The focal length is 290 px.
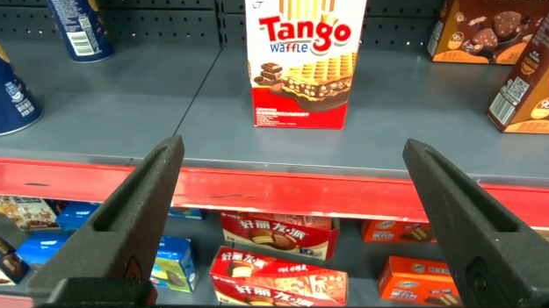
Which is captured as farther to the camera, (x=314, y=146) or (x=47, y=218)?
(x=47, y=218)

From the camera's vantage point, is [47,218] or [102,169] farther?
[47,218]

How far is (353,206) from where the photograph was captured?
0.260m

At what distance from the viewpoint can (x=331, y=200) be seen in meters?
0.261

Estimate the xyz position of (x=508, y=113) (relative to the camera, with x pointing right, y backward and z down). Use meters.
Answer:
(0.233, -0.284, -0.040)

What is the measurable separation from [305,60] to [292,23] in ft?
0.113

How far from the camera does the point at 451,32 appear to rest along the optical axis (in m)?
0.402

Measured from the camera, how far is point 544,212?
0.248m

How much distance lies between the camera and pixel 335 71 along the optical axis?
10.24 inches

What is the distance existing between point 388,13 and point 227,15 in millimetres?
241

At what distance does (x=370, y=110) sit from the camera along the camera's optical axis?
1.087 ft

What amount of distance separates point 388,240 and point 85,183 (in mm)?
568

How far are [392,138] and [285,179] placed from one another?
12.1 cm

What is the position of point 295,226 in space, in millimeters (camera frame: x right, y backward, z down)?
(42, -547, 138)

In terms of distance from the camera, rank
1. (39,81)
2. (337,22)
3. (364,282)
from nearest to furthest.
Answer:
(337,22) → (39,81) → (364,282)

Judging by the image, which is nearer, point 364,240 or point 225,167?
point 225,167

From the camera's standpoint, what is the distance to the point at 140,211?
0.274 feet

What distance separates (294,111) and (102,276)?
245 millimetres

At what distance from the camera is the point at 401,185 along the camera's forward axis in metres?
0.252

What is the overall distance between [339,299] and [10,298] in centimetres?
63.1

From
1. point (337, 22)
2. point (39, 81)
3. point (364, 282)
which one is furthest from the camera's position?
point (364, 282)

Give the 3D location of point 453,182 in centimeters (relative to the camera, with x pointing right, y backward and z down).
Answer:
(6.0, -9.6, 1.0)

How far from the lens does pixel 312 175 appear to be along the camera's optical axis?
0.261 meters
